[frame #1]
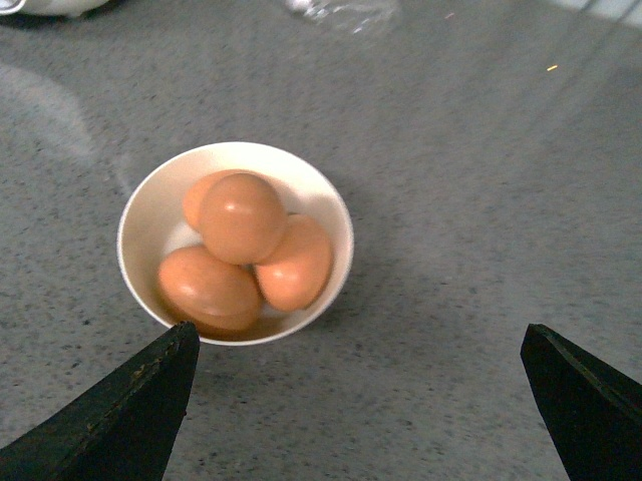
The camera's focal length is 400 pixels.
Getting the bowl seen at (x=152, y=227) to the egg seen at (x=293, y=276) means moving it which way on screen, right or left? Right
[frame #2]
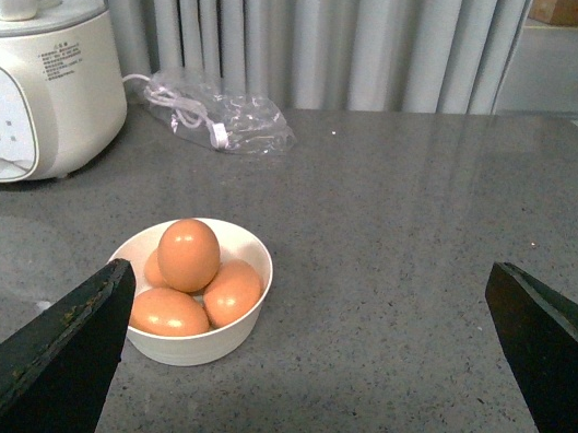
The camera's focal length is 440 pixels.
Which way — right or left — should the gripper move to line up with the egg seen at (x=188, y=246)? Left
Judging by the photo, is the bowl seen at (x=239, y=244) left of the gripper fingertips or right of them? Left
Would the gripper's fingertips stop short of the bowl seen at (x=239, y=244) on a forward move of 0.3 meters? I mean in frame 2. Nope
